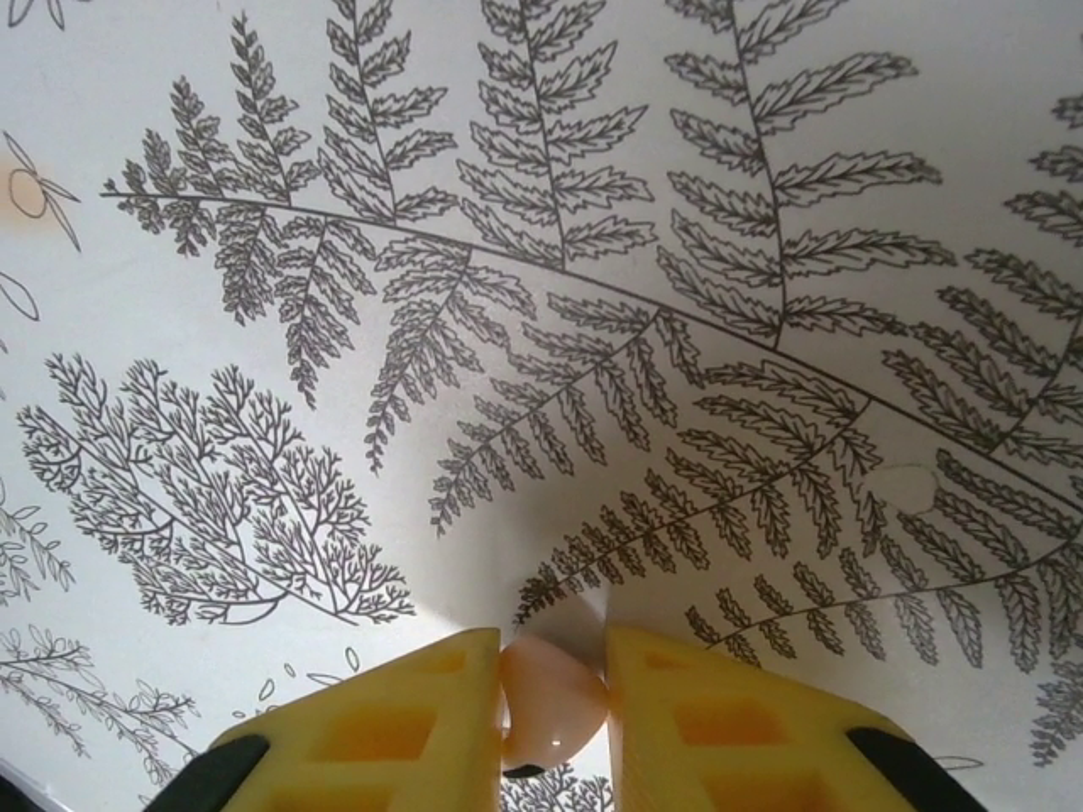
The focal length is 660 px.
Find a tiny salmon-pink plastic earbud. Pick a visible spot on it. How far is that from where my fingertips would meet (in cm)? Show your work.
Where the fingertips would meet: pixel (554, 657), depth: about 9.3 cm
Tiny salmon-pink plastic earbud: pixel (559, 701), depth: about 8.7 cm
Ahead = object depth - fingertip depth = 8.7 - 9.3 = -0.6 cm
Right of the fingertips: about 0.1 cm
Down from the fingertips: about 0.3 cm
Straight-line distance = sqrt(ahead^2 + right^2 + down^2) = sqrt((-0.6)^2 + 0.1^2 + 0.3^2) = 0.7 cm
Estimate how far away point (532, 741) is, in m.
0.09
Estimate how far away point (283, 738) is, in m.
0.06
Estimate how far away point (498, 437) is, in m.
0.09
